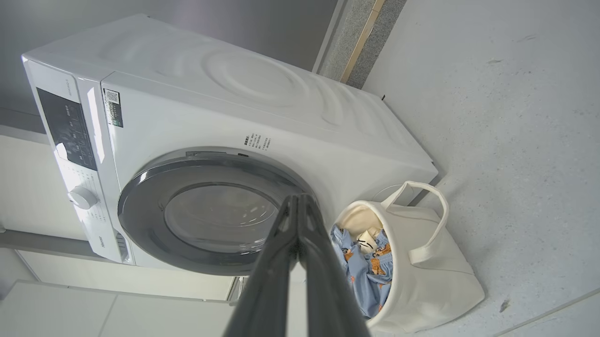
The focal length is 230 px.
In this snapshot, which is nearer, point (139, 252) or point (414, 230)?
point (414, 230)

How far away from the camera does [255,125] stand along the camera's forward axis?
42.6cm

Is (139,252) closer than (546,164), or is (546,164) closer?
(546,164)

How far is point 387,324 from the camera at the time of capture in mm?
403

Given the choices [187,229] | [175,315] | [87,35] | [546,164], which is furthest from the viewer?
[175,315]

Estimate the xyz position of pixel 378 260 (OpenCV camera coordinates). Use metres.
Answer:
(0.171, 0.198, 0.481)

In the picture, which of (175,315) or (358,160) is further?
(175,315)

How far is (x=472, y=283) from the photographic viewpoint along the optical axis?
0.41 meters

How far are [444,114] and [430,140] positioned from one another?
0.07m

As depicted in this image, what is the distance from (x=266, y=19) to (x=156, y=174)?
1033 millimetres

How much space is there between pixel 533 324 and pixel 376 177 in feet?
1.16

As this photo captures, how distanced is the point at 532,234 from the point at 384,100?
625 mm

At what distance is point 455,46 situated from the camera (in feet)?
2.00

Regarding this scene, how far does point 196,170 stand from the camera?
0.44 m

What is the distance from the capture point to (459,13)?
617 mm

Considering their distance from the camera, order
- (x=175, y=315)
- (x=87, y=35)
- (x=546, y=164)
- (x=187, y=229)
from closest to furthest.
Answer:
(x=546, y=164), (x=87, y=35), (x=187, y=229), (x=175, y=315)

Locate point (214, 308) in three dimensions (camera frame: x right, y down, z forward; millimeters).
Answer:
(-756, 1304, 2094)

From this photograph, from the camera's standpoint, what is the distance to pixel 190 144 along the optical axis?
437mm

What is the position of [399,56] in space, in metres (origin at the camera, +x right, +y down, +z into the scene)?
(0.381, -0.413, 0.854)

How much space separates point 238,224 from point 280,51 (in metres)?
0.96

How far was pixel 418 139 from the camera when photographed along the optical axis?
0.67 metres

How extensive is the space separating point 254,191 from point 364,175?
252 millimetres

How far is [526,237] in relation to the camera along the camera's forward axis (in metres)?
0.38
